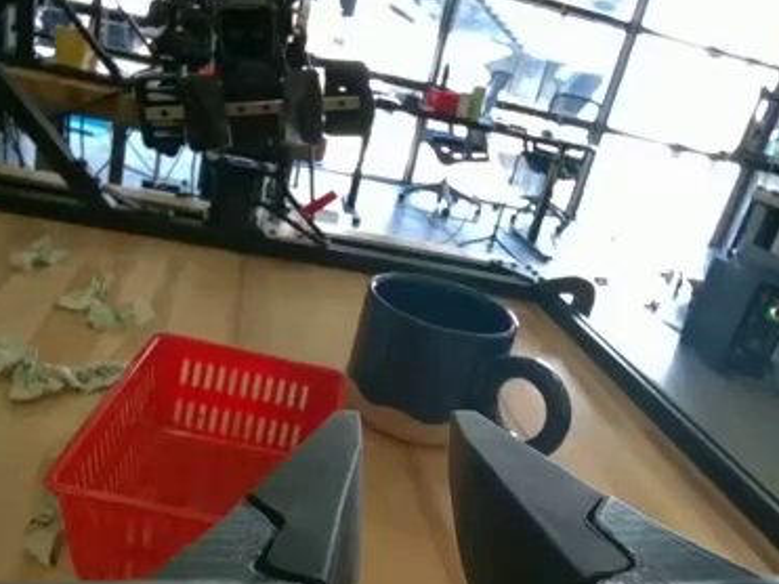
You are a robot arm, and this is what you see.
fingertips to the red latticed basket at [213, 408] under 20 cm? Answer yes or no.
No.
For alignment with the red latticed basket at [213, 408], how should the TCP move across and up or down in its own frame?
9.4 cm left / 12.5 cm down.
